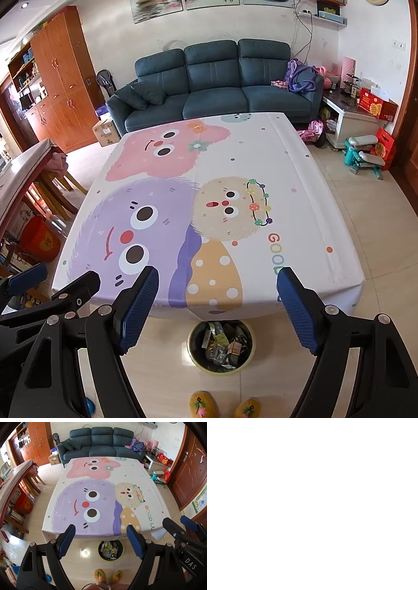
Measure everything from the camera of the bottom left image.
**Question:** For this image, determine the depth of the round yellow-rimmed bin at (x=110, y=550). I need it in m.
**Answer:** 0.733m.

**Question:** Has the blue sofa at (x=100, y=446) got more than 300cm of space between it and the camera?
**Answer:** Nope.

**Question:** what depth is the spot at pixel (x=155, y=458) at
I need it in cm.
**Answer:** 149.0cm.

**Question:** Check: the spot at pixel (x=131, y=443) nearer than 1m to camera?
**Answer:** Nope.

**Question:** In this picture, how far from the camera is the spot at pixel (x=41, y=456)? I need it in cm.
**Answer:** 191.8cm.

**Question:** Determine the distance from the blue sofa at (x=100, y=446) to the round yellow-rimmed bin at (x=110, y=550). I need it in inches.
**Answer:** 93.8in.

